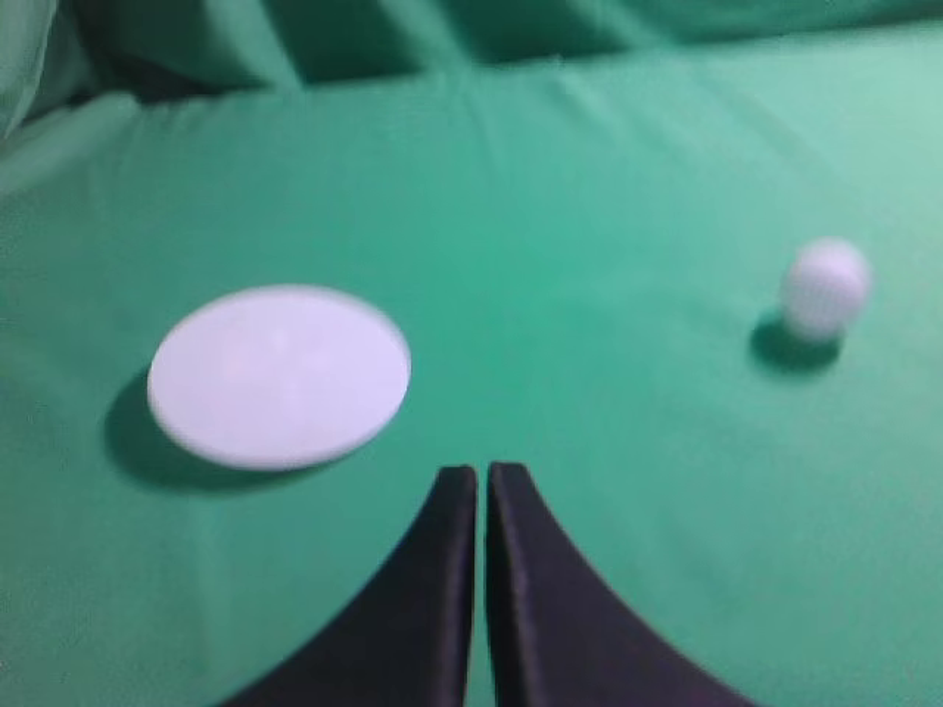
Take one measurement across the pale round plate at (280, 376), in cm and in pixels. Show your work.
Real span ≈ 11.8 cm
Opposite edges: (149, 378), (408, 378)
Span in pixels = 408 - 149 = 259 px
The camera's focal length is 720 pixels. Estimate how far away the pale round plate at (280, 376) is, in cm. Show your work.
Distance from the camera = focal length * real span / span in pixels = 720 * 11.8 / 259 = 32.8 cm
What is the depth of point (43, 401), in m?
0.344
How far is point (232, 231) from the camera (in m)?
0.472
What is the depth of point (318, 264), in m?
0.437
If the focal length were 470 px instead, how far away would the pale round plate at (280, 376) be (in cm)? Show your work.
Distance from the camera = focal length * real span / span in pixels = 470 * 11.8 / 259 = 21.4 cm
